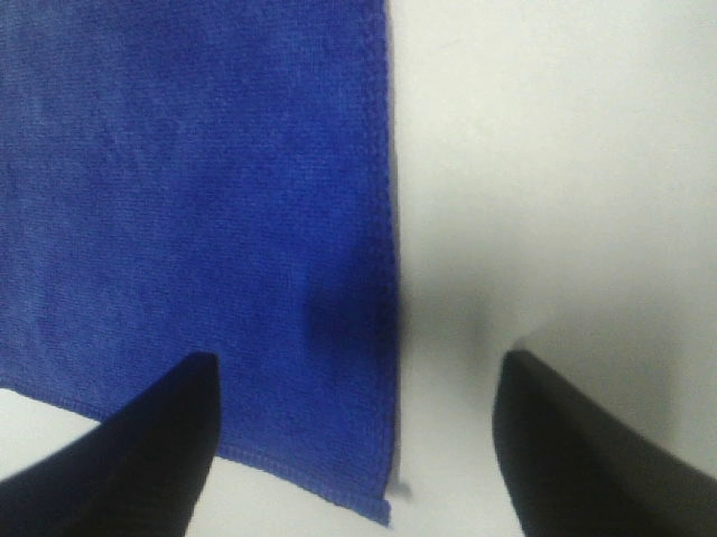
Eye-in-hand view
<question>Compute the depth of the point at column 212, row 138 in camera coordinates.</question>
<answer>135 mm.</answer>
<question>Compare the point at column 422, row 480 with the point at column 528, row 99: which one is closer to the camera?</question>
<answer>The point at column 528, row 99.</answer>
<question>What's the camera depth reading for the point at column 400, row 276?</question>
<answer>126 mm.</answer>
<question>Depth to the point at column 534, row 237, please.</question>
<answer>111 mm.</answer>
<question>Along the viewing direction, how far away is the point at column 471, row 422?</question>
<answer>129 mm.</answer>
<question>What's the depth of the point at column 608, row 303 in this frame?</question>
<answer>109 mm.</answer>
